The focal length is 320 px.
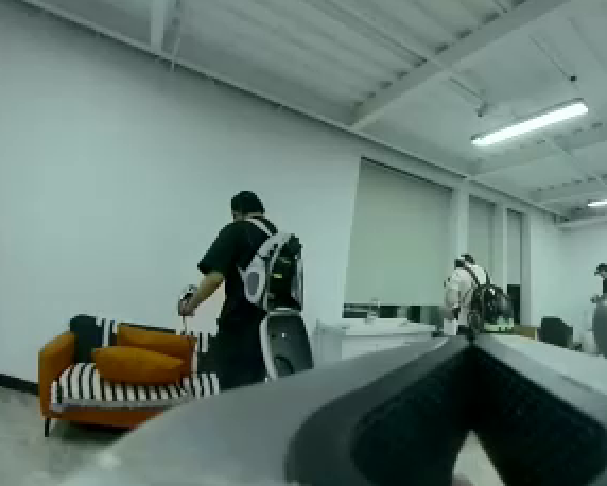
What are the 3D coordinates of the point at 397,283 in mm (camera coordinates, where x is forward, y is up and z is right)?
(3532, -470, 1002)

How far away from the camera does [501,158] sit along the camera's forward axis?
10.434 ft

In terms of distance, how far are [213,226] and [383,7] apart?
6.779 ft

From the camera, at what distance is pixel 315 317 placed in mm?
3041

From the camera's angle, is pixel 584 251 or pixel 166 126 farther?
pixel 584 251

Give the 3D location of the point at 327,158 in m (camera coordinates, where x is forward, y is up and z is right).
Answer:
(3.185, 0.823, 0.208)

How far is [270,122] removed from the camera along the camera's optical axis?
9.769 feet

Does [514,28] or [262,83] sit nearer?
[514,28]

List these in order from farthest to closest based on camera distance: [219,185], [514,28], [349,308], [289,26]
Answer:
[349,308]
[219,185]
[289,26]
[514,28]

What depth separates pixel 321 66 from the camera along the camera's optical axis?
2465mm

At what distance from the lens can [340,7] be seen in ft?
5.756

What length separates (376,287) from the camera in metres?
3.442

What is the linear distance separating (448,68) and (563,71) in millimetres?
941

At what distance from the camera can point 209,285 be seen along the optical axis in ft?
5.788

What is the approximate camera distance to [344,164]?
3.242m

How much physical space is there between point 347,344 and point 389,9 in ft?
8.035

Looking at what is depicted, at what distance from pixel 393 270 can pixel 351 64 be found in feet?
7.191

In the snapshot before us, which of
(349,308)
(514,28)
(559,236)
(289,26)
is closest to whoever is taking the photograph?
(514,28)

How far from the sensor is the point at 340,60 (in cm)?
231.9

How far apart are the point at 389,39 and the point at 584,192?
3.587 metres

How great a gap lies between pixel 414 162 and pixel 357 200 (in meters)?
0.900

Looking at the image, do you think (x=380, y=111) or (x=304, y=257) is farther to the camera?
(x=304, y=257)

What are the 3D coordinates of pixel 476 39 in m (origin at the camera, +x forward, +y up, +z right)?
(1.532, 1.277, 0.973)
